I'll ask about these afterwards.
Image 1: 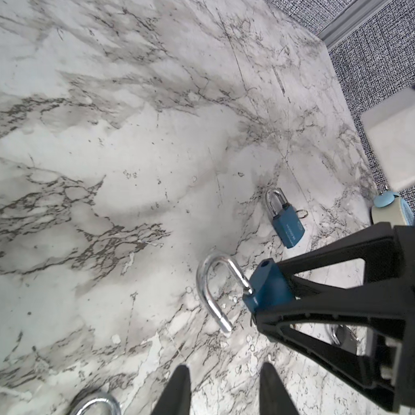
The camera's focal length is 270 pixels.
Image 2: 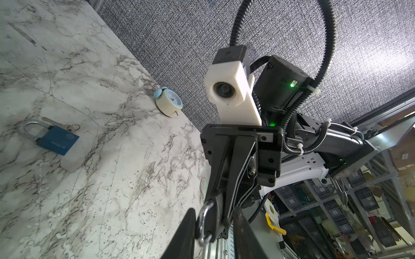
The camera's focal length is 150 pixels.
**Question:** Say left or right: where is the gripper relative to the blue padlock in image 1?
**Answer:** Left

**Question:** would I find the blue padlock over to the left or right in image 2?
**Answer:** Left

